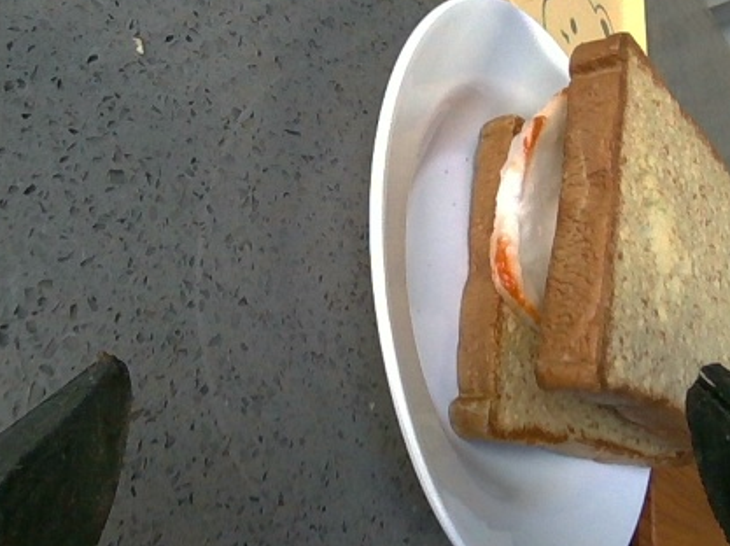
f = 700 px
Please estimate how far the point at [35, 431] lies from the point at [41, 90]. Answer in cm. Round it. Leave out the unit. 8
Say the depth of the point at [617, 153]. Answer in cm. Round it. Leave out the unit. 21
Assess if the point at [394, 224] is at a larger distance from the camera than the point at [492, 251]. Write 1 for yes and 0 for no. 0
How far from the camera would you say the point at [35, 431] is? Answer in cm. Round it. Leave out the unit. 8
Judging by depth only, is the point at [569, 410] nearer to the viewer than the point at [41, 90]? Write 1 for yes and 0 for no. 0
